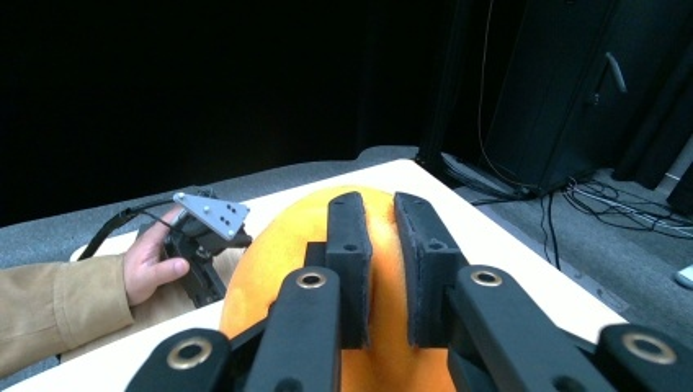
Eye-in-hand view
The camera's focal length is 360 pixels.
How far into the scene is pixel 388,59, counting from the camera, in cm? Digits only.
160.3
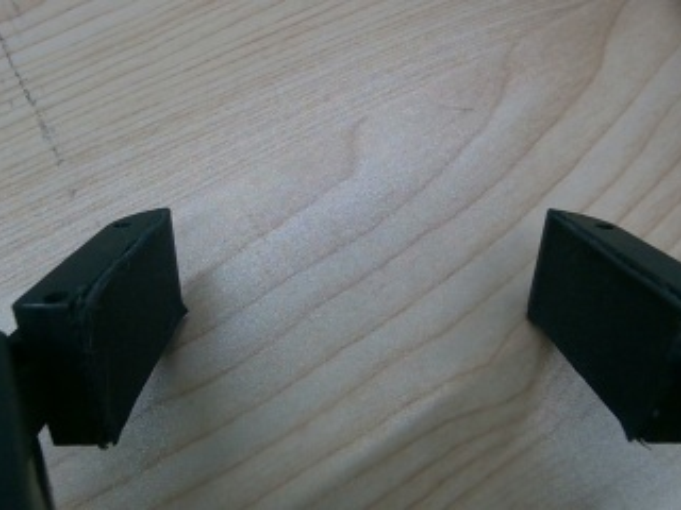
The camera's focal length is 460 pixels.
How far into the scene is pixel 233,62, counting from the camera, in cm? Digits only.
13.1
